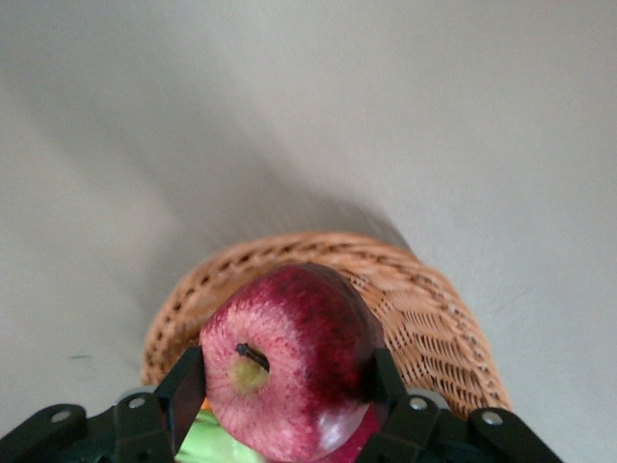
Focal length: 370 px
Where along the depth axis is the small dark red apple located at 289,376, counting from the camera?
around 12.5 centimeters
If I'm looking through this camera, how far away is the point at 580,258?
around 29.8 centimeters
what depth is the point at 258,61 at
around 26.3 centimeters
